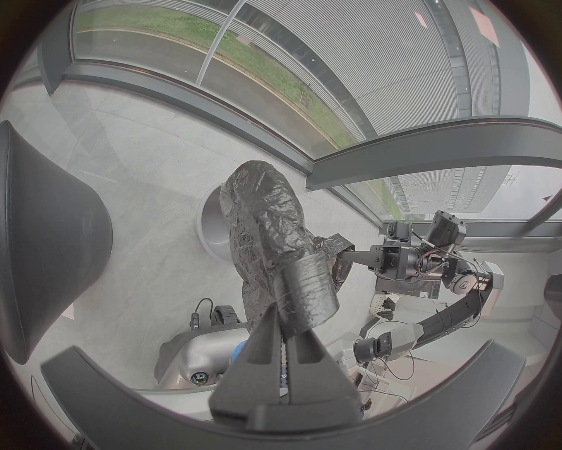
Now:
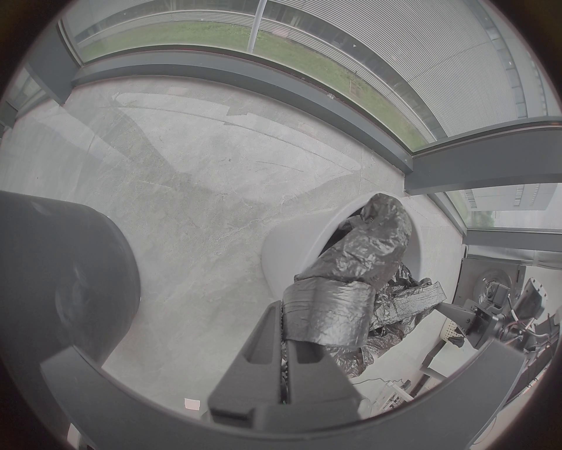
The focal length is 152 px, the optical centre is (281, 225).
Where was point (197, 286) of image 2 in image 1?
[153, 240]
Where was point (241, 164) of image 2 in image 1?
[185, 164]
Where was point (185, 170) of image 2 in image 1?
[150, 165]
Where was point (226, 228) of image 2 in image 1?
[173, 202]
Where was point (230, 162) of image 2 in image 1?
[179, 162]
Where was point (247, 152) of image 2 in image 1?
[189, 157]
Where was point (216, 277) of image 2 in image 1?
[165, 234]
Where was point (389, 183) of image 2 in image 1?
[291, 181]
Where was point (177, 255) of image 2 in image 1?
[141, 219]
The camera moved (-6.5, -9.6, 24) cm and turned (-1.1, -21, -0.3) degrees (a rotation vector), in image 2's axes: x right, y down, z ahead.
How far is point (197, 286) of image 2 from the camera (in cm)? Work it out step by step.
Match in image 1: (153, 240)
Lens distortion: too large to triangulate
Estimated depth ≈ 29.8 cm
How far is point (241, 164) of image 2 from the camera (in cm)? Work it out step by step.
Match in image 1: (185, 164)
Lens distortion: too large to triangulate
Estimated depth ≈ 32.4 cm
